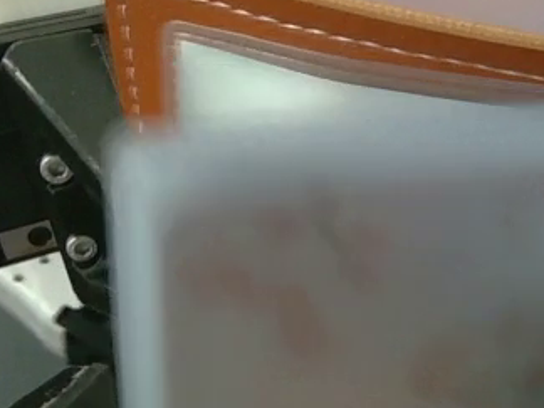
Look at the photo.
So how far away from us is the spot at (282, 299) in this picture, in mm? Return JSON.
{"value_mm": 83}

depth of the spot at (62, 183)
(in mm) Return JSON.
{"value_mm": 149}

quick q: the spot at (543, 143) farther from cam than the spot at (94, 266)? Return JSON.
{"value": false}

